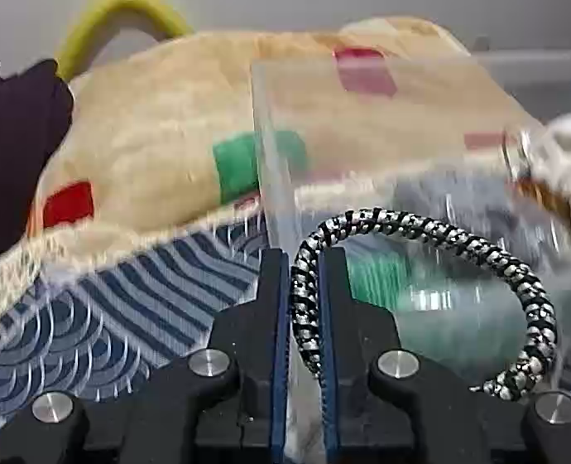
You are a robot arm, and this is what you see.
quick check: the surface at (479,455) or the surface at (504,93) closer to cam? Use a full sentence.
Checking the surface at (479,455) against the surface at (504,93), the one with less depth is the surface at (479,455).

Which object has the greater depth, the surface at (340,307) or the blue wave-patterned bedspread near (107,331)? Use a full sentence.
In this photo, of the surface at (340,307) and the blue wave-patterned bedspread near (107,331), the more distant one is the blue wave-patterned bedspread near (107,331).

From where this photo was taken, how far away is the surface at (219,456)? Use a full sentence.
Measured from the camera, the surface at (219,456) is 2.9 inches away.

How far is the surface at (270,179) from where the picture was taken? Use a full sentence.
From the lens, the surface at (270,179) is about 7.8 inches away.

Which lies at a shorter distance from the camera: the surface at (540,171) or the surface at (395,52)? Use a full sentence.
Comparing how far the surface at (540,171) and the surface at (395,52) are from the camera, the nearer is the surface at (540,171).

